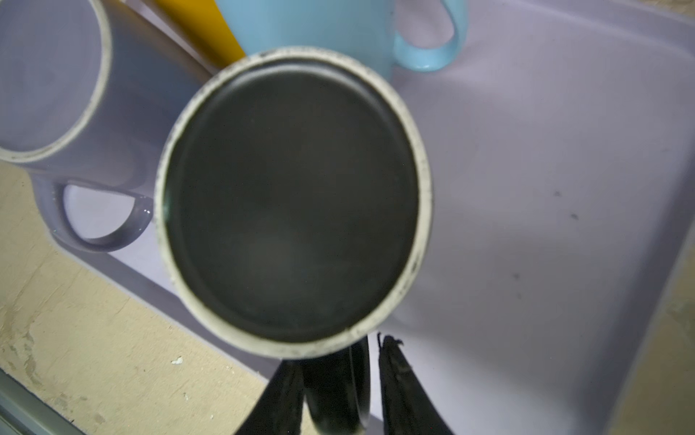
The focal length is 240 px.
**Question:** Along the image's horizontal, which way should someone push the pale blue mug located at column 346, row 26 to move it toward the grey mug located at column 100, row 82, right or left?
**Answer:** left

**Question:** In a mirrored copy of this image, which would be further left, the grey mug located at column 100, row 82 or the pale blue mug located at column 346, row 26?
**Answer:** the pale blue mug

